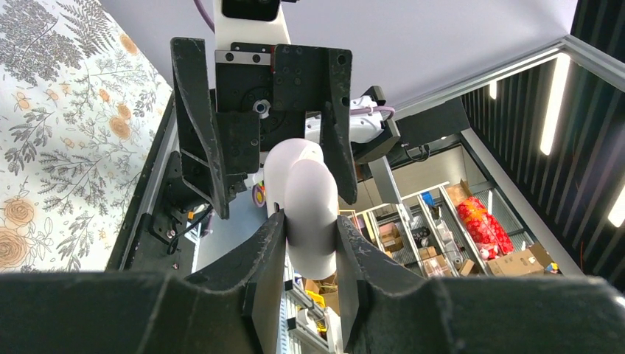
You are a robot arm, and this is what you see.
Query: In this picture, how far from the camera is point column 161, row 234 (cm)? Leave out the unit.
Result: 50.5
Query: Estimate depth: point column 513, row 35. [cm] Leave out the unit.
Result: 78.0
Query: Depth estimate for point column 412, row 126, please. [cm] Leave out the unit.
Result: 100.2
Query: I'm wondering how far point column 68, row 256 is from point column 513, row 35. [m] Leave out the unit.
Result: 0.991
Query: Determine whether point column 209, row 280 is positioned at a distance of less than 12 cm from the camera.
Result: Yep
